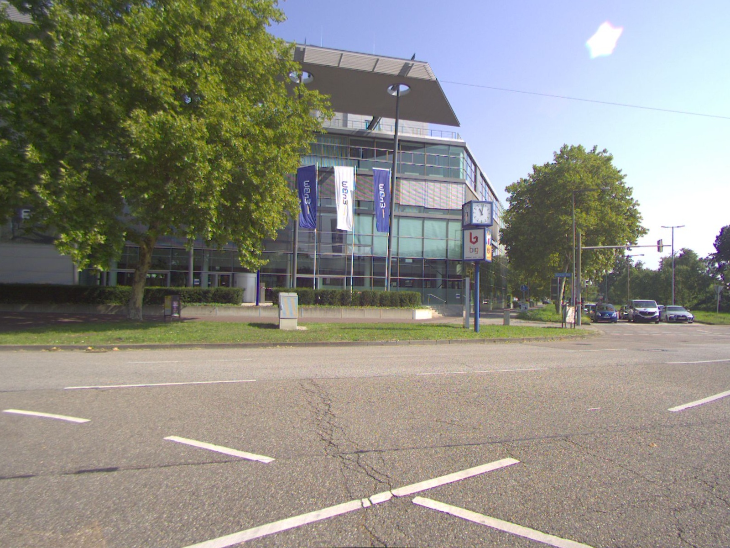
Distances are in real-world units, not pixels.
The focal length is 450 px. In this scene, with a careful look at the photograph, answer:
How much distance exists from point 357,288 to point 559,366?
2273 centimetres

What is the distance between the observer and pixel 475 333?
1665cm

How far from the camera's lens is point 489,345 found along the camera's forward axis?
14.1 metres

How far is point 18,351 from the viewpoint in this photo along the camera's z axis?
1155cm

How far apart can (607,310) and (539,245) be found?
755 cm

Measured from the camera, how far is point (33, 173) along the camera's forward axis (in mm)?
14896

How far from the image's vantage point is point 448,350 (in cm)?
1235

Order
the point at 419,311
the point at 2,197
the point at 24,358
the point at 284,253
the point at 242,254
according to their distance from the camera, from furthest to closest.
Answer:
the point at 284,253 > the point at 419,311 > the point at 242,254 > the point at 2,197 > the point at 24,358

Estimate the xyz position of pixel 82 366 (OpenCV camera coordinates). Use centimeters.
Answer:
(-584, 183, 941)

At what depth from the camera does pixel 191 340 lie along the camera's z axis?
44.5 ft

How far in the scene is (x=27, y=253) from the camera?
3585cm

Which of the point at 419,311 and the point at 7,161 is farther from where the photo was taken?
the point at 419,311

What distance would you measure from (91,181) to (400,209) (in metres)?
31.2

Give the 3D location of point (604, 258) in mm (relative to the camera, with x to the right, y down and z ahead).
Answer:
(29182, -1826, 54135)

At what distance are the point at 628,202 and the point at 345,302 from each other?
2847 cm

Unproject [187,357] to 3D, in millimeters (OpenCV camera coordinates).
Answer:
(-4195, 1902, 10683)

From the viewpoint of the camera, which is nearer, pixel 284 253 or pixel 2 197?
pixel 2 197

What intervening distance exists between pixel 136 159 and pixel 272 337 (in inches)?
300

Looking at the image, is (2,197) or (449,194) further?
(449,194)

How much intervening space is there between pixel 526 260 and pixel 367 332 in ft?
114

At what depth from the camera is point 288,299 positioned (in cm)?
1984

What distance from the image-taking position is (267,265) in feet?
166

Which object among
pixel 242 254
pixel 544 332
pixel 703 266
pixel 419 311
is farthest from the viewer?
pixel 703 266
